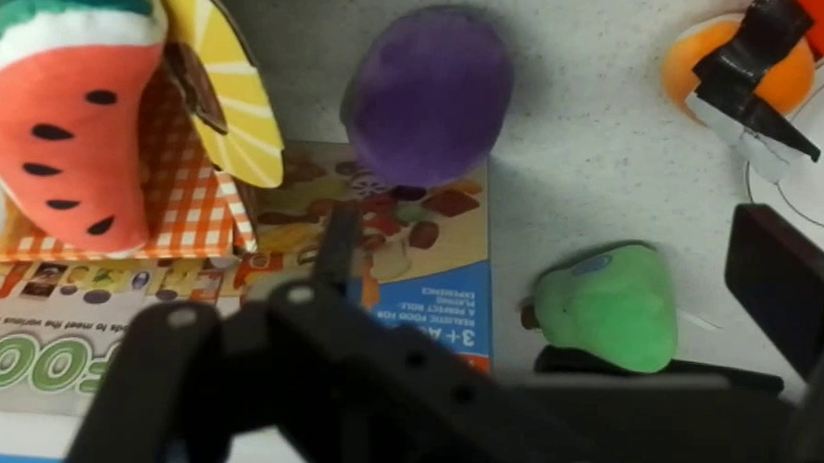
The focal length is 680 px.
the purple plush toy near (428, 93) width, estimated ... 65 millimetres
true distance the yellow slice near (209, 64) to the purple plush toy near (428, 93) ... 99 millimetres
camera-to-purple plush toy near (428, 93) distance ... 273 millimetres
